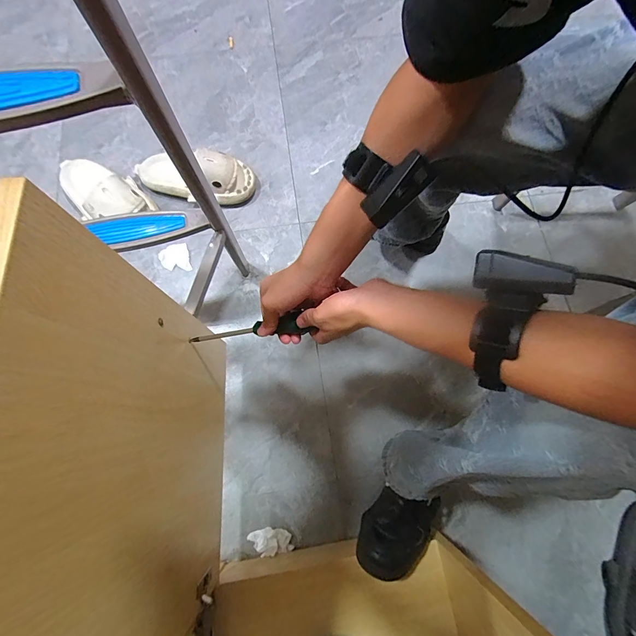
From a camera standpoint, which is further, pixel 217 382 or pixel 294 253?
pixel 294 253

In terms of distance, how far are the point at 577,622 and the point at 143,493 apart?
0.802 metres

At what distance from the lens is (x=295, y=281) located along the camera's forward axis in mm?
394

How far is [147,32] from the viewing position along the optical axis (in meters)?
0.982

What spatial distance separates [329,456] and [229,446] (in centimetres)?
20.5

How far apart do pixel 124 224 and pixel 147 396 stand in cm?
33.0

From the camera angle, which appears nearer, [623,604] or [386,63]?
[623,604]

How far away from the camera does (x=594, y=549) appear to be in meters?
0.670

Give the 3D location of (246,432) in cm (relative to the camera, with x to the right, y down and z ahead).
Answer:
(-14.9, 23.7, 72.0)

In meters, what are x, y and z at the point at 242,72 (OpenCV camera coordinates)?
(-0.208, -0.676, 0.957)

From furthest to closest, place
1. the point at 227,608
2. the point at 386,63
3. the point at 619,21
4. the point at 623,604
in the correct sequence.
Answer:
the point at 386,63 > the point at 623,604 > the point at 227,608 > the point at 619,21

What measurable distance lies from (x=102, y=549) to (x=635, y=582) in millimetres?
853

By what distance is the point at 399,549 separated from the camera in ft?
1.750

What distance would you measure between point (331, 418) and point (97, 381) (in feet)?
1.718

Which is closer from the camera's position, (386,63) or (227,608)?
(227,608)

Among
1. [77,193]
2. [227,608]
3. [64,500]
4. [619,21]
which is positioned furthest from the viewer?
[77,193]

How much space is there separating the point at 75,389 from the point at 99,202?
668 mm

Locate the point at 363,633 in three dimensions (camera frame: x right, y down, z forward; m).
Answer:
(0.071, 0.495, 0.546)

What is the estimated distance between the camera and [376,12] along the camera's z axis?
1.014 metres

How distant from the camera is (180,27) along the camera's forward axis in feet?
3.234

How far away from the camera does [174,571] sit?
15.76 inches

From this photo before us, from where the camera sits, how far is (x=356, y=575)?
576 millimetres

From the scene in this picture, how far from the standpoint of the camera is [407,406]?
739 mm
